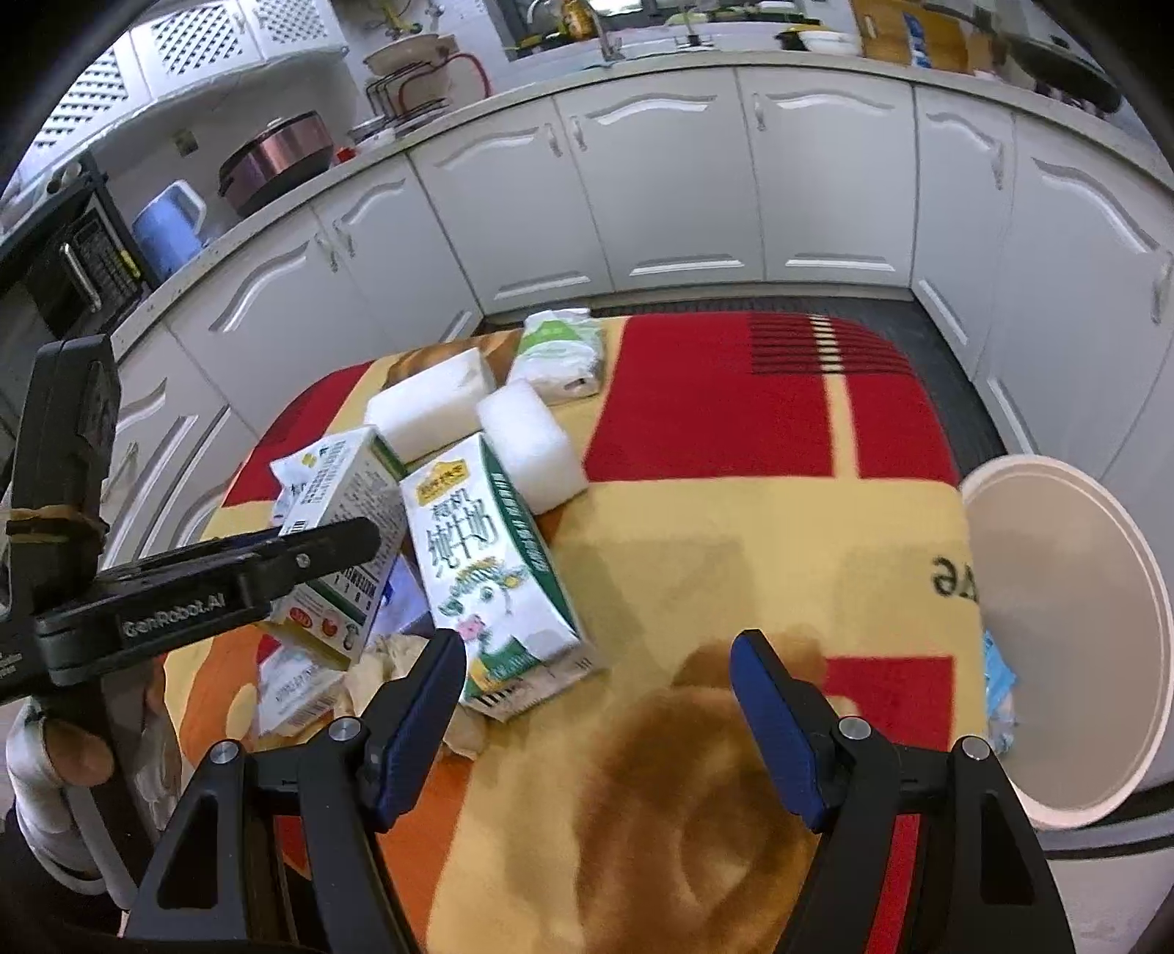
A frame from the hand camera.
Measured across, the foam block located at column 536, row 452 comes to 3.0cm.
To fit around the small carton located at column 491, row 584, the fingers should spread 4.8cm.
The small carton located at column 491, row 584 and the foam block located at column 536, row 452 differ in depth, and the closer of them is the small carton.
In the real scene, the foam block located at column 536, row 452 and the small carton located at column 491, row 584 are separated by 6.0cm, point to point.
